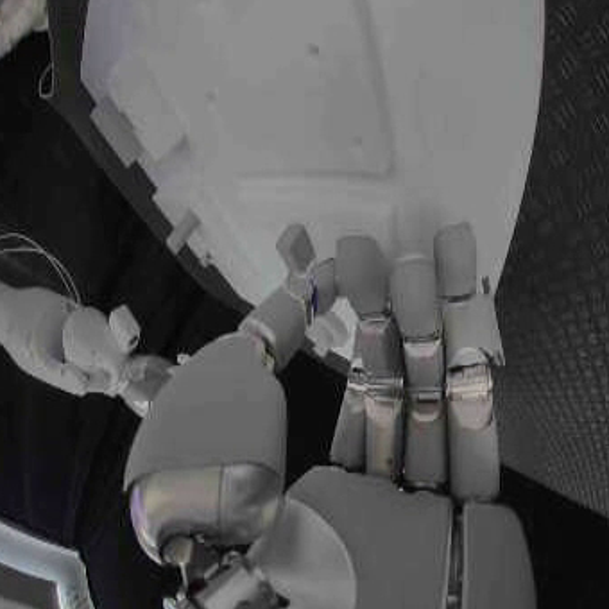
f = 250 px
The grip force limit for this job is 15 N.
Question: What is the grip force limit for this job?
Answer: The grip force limit is 15 N.

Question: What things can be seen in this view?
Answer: Grey robot hands, a large pale panel or container, thin white cables, dark textured surfaces

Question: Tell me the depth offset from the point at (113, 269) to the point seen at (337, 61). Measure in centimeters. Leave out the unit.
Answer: -80.1

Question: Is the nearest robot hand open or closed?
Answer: Mostly open

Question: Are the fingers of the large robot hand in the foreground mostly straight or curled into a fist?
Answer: Mostly straight

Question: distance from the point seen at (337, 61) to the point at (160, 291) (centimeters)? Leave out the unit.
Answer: 118.9

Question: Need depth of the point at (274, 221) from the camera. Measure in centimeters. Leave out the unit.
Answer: 15.5

